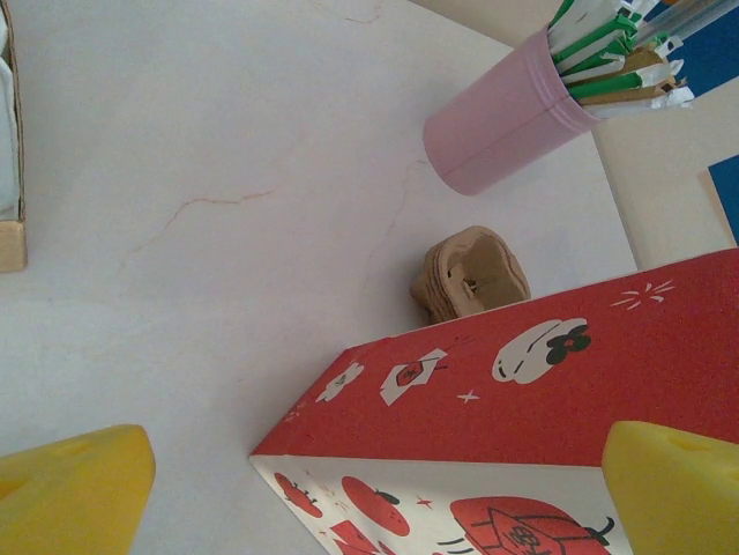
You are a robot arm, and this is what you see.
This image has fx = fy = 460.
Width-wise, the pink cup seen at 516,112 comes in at 10 centimetres.
